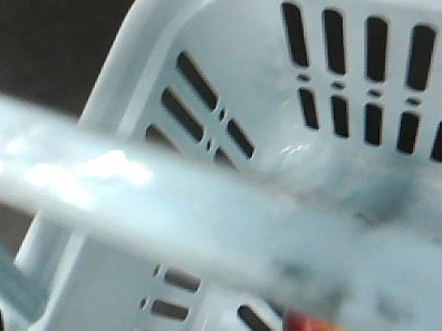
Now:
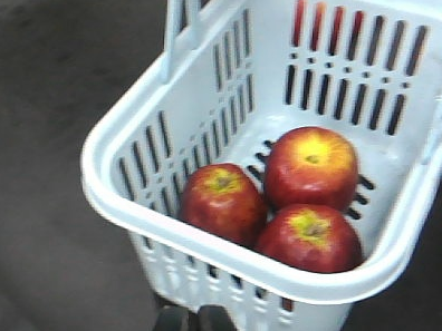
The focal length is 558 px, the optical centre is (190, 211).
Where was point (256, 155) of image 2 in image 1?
hidden
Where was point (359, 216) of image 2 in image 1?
out of view
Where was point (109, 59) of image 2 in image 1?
[37, 45]
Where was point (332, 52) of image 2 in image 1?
[377, 78]
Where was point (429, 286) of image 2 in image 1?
out of view
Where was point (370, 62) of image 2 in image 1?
out of view
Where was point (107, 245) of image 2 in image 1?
out of view
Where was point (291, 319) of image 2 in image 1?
out of view
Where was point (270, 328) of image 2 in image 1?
out of view
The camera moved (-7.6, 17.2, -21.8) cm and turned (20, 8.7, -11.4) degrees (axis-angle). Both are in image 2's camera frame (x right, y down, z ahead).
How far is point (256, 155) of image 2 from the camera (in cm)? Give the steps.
Match in image 1: hidden, so can't triangulate
Depth ~ 50.5 cm
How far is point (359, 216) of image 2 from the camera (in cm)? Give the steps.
Match in image 1: out of view, so can't triangulate
Depth ~ 45.2 cm
